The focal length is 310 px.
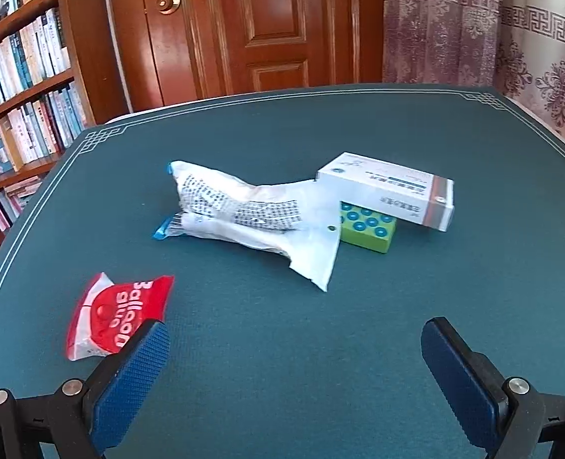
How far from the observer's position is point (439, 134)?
32.9 cm

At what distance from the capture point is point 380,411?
0.439ft

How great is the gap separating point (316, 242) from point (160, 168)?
0.207 meters

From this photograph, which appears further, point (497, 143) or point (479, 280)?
point (497, 143)

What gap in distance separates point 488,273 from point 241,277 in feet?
0.576

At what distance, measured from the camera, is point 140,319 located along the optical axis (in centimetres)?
15.8

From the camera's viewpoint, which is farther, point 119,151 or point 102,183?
point 119,151

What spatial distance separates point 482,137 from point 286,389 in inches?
14.46

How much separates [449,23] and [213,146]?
0.501m

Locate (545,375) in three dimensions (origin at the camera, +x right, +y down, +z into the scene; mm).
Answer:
(160, 91, 122)

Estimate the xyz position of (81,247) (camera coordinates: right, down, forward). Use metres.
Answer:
(-0.186, 0.016, 0.241)

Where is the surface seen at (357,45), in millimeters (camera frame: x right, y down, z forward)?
(230, -584, 838)

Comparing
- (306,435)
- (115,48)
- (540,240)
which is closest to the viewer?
(306,435)

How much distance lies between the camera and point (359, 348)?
0.162 meters

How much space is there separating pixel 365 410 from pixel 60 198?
37.8 centimetres

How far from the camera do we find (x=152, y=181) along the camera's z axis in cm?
30.2

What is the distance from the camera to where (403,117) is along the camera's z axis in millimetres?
364

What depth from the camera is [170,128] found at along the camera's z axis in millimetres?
395

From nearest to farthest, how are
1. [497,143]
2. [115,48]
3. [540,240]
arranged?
1. [540,240]
2. [497,143]
3. [115,48]

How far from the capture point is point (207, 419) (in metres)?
0.138

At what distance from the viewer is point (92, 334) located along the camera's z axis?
5.94 inches

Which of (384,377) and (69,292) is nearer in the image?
(384,377)

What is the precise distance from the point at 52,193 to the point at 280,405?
1.216 ft
